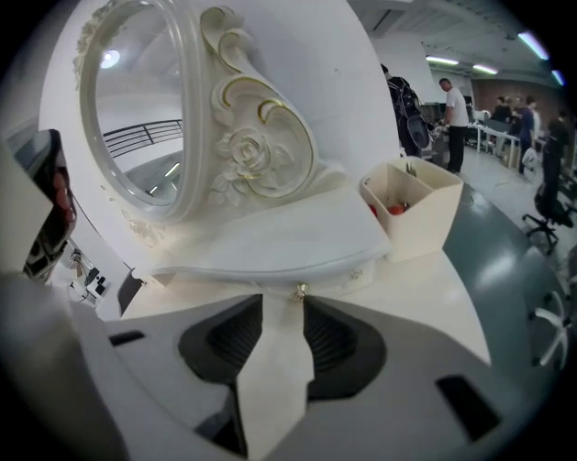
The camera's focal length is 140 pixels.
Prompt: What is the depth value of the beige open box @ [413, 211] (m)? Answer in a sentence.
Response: Looking through the camera, the beige open box @ [413, 211] is about 0.122 meters away.

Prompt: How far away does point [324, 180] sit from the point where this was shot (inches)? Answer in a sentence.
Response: Along the camera's viewing axis, point [324, 180] is 8.0 inches out.

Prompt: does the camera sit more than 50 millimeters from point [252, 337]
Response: Yes

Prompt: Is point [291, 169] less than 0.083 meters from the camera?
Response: No

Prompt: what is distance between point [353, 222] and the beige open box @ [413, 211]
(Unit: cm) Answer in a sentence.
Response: Point [353, 222] and the beige open box @ [413, 211] are 7.0 centimeters apart.

